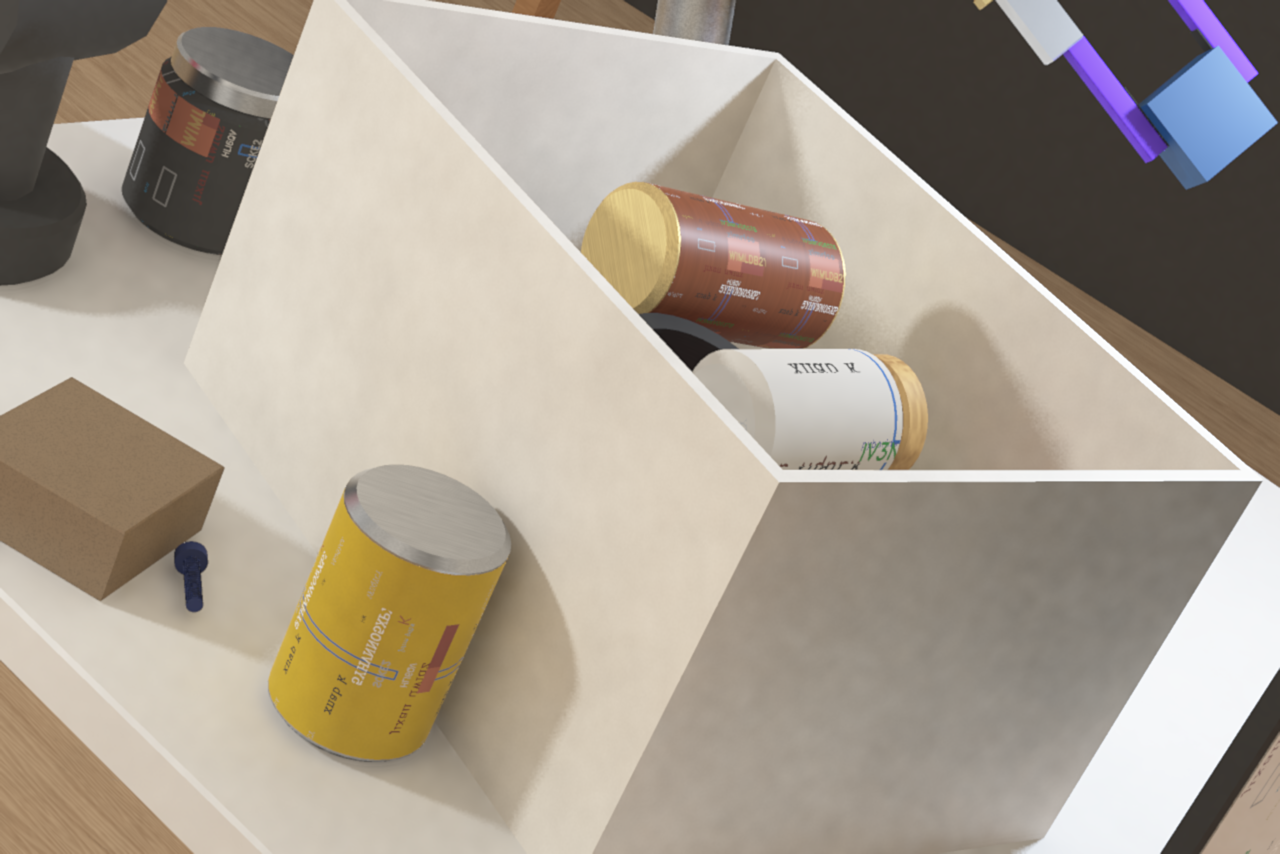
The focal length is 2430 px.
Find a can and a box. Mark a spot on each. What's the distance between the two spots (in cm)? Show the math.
Can: at (387, 612), depth ≈ 99.4 cm
Box: at (97, 488), depth ≈ 106.2 cm
Gap across the image ≈ 14.3 cm
Depth gap = 106.2 − 99.4 = 6.8 cm
Total distance = √(gap across the image² + depth gap²) = √(14.3² + 6.8²) = 15.8 cm
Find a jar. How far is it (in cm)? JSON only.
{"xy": [822, 406], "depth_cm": 101.6}
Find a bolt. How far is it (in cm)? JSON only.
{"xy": [191, 571], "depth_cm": 108.5}
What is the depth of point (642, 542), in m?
0.971
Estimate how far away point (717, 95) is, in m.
1.337
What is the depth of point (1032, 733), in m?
1.129
